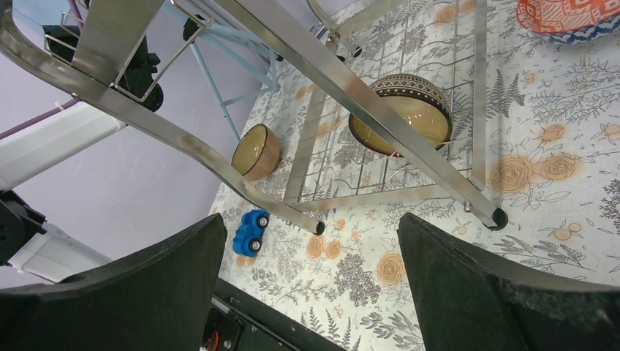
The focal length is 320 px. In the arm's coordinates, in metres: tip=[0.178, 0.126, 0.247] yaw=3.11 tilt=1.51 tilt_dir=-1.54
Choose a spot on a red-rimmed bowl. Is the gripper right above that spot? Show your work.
Red-rimmed bowl: at (564, 21)
Going straight down, the gripper lands at: (504, 305)
Gap right in the picture ≈ 0.158 m
Gap up in the picture ≈ 0.271 m
Picture right, in the arm's axes = (cos(yaw), sin(yaw)) = (cos(3.11), sin(3.11)) = (-1.000, 0.032)
Picture up, in the arm's axes = (-sin(yaw), cos(yaw)) = (-0.032, -1.000)
Move = gap right × picture right + gap up × picture up = 0.158 × (-1.000, 0.032) + 0.271 × (-0.032, -1.000) = (-0.167, -0.266) m
Goal = tip + move = (0.178, 0.126) + (-0.167, -0.266) = (0.011, -0.140) m
Distance to move = √((-0.167)² + (-0.266)²) = 0.314 m
Lined up (within 0.02 m)? 0.314 ≥ 0.02, so no
